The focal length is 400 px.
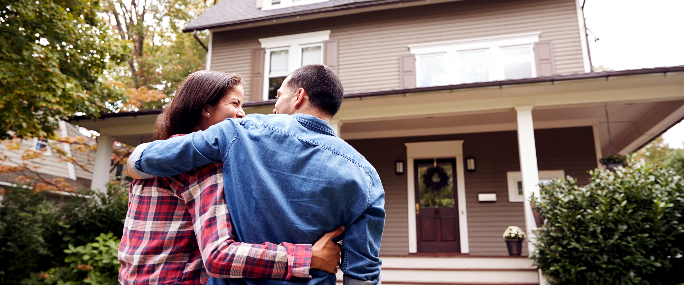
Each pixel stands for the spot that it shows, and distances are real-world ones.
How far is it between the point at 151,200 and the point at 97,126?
8777 mm

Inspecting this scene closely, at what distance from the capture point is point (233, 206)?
110 centimetres

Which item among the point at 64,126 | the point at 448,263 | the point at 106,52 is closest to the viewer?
the point at 448,263

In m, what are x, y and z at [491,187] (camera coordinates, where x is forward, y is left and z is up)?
(8.37, -3.15, -0.95)

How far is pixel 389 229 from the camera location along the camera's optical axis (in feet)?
28.4

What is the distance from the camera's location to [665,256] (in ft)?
14.4

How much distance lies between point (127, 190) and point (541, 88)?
25.9 ft

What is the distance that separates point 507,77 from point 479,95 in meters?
2.14

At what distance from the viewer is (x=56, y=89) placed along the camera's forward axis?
21.2 feet

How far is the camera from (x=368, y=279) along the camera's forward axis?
1120 millimetres

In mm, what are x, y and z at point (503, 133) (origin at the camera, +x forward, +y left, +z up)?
(8500, -3466, 194)

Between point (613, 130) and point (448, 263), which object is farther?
point (613, 130)

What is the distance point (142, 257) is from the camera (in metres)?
1.19

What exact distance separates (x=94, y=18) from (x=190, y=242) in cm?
817

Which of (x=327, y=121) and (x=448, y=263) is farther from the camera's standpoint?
(x=448, y=263)

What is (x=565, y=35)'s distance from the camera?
819 cm

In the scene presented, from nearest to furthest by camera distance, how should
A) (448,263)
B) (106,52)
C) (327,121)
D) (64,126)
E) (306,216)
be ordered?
(306,216), (327,121), (448,263), (106,52), (64,126)

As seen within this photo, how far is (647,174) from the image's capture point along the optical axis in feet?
15.0

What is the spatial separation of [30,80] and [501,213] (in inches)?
345

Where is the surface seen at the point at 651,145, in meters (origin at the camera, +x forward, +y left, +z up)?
(22.06, -17.25, -0.18)

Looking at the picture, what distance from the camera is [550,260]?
16.2 feet

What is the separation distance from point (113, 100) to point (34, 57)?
211 cm

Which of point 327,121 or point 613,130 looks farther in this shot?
point 613,130
